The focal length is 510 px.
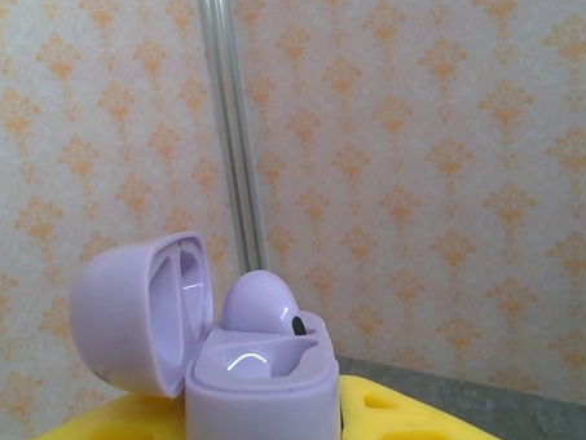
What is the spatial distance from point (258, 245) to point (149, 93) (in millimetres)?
305

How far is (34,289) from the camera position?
1.877 ft

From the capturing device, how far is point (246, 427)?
0.061 metres

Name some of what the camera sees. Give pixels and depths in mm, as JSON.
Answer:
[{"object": "seated earbud", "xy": [263, 299], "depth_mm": 84}, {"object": "case", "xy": [258, 423], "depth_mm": 61}, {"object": "wall", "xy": [476, 99], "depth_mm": 632}]

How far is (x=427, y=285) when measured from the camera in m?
0.730

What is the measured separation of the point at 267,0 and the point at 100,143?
329 mm

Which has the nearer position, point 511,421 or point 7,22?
point 7,22

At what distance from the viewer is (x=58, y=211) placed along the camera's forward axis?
1.952 feet

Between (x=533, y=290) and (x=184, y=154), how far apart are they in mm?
515

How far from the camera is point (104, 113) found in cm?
64.4

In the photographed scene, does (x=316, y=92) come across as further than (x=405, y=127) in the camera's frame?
Yes

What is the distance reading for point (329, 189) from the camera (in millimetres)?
777

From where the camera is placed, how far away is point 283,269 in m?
0.866

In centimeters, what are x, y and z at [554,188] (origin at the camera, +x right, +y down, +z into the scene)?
(30.5, -3.7, 61.2)

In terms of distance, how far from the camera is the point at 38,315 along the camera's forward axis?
0.576 meters

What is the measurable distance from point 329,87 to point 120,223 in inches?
13.75

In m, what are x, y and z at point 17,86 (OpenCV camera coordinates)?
(-0.309, -0.150, 0.549)

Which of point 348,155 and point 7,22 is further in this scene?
point 348,155
